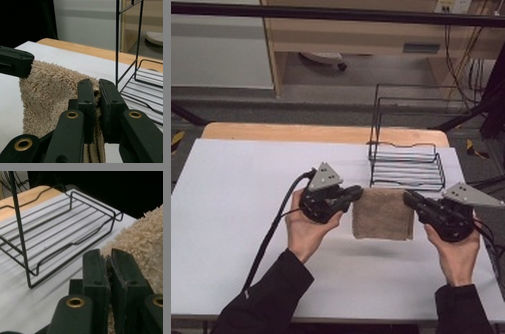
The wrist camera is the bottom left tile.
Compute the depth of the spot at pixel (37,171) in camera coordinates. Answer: The depth of the spot at pixel (37,171) is 1398 millimetres.
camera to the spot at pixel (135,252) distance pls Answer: In this image, the depth of the spot at pixel (135,252) is roughly 113 millimetres.
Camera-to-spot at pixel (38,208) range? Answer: The distance from the camera to the spot at pixel (38,208) is 465 millimetres.
